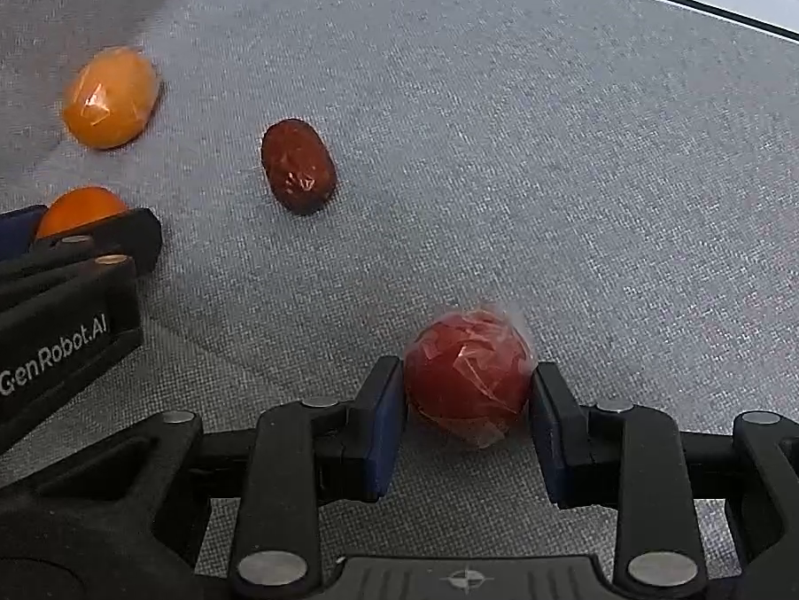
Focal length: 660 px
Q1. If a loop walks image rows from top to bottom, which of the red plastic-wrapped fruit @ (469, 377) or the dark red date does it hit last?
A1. the red plastic-wrapped fruit

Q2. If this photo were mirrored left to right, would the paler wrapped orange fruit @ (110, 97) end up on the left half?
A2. no

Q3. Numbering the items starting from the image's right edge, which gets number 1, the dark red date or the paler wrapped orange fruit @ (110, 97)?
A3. the dark red date

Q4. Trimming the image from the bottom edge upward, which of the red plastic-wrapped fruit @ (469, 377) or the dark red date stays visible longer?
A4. the dark red date

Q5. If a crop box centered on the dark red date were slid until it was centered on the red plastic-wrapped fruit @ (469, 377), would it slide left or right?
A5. right

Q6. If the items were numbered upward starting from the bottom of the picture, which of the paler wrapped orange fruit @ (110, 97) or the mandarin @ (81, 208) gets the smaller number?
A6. the mandarin

